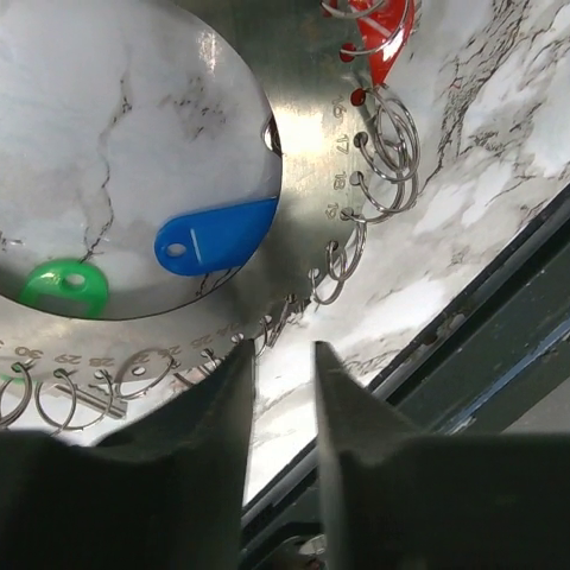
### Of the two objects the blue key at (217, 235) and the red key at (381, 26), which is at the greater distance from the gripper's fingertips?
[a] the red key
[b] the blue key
[a]

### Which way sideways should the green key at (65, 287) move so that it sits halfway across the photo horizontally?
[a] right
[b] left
[a]

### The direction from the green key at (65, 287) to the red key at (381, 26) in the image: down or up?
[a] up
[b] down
[a]

